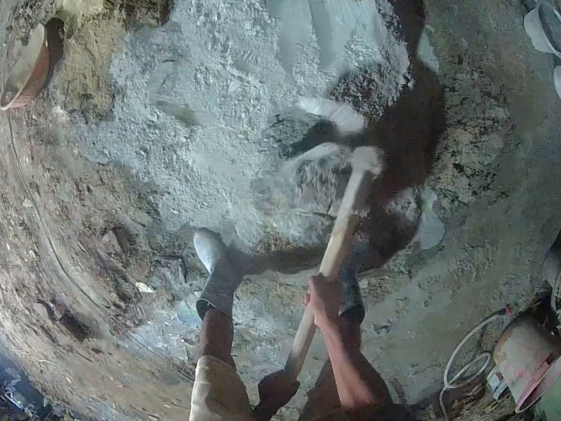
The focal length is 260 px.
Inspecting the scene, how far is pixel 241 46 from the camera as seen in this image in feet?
1.906

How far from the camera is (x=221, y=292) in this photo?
0.769 metres

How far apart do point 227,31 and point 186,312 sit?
1.066m

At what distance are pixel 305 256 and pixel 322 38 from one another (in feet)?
2.409

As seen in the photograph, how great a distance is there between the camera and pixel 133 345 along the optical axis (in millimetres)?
1079

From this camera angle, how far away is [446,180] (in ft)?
2.706

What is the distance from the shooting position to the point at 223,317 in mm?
690

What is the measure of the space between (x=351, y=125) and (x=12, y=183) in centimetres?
161.8

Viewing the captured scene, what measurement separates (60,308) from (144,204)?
973 millimetres

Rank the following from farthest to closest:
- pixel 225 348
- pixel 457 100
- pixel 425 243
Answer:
pixel 425 243 → pixel 457 100 → pixel 225 348

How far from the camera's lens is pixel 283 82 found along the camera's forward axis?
23.47 inches

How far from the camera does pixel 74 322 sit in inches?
41.13

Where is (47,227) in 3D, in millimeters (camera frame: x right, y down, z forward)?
(-1114, 106, 877)

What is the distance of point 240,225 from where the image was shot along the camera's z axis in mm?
836

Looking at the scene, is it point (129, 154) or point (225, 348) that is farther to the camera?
point (129, 154)

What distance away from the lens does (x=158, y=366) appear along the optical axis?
112.5 centimetres

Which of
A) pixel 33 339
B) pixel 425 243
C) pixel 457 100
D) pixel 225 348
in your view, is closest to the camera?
pixel 225 348

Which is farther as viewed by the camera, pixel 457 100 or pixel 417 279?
pixel 417 279

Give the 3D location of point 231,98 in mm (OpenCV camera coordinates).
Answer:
(-126, -301, 644)

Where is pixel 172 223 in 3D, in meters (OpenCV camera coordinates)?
(-0.386, 0.050, 0.875)

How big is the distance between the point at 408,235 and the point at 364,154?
57.1 centimetres

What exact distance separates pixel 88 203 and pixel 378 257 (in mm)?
1170
